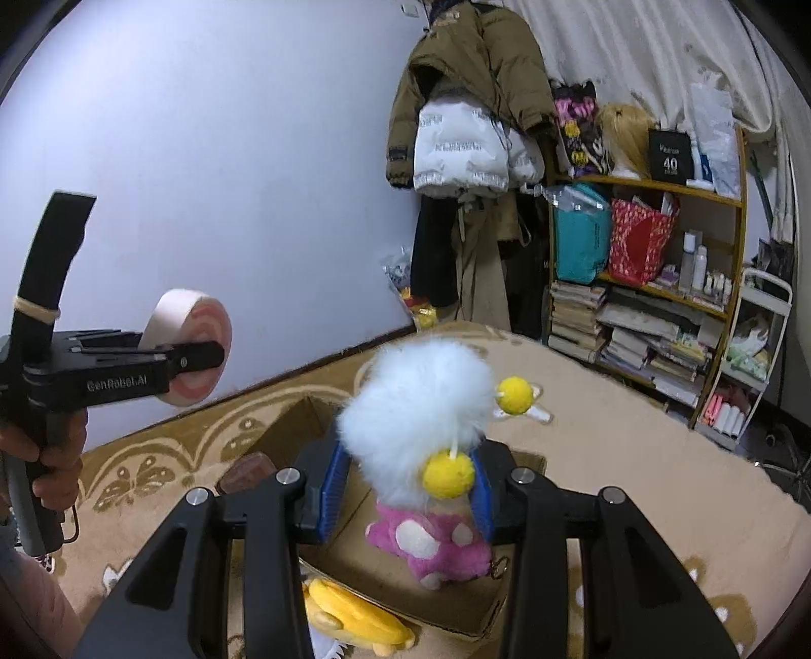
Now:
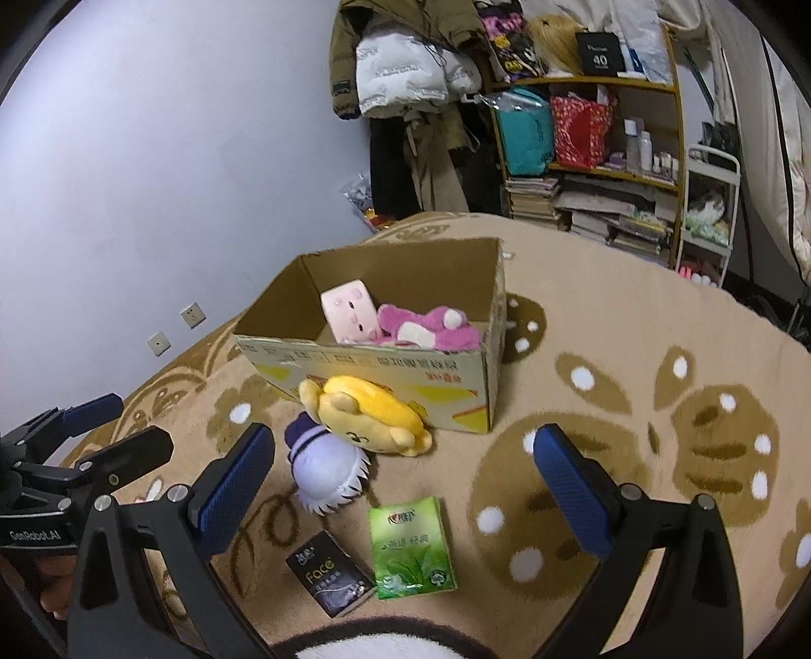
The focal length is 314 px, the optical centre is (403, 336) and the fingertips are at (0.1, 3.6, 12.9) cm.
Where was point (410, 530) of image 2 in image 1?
out of view
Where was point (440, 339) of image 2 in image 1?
[443, 553]
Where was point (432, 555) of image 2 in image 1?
out of view
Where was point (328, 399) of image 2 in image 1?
[313, 610]
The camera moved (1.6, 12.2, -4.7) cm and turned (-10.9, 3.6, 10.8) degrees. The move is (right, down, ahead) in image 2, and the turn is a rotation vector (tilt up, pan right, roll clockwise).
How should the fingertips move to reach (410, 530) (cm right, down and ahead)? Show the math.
In image 1: out of view, so can't triangulate
Estimated depth ≈ 19.1 cm
Right of the camera ≈ 0.5 cm
Down from the camera ≈ 13.6 cm
Offset = (right, down, depth) − fingertips = (0.5, 13.6, 19.1) − (0.1, 3.6, 12.9) = (0.4, 10.0, 6.2) cm
Between the fingers? no
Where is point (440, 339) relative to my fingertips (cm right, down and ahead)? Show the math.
In image 1: (443, 553)
Lens distortion: too large to triangulate
Estimated depth ≈ 28.6 cm
Right of the camera = (x − centre x) × depth ÷ focal length = (440 − 403) × 28.6 ÷ 314 = 3.4 cm
Down from the camera = (y − centre y) × depth ÷ focal length = (339 − 336) × 28.6 ÷ 314 = 0.3 cm
Offset = (right, down, depth) − fingertips = (3.4, 0.3, 28.6) − (0.1, 3.6, 12.9) = (3.3, -3.3, 15.7) cm
Between the fingers? no
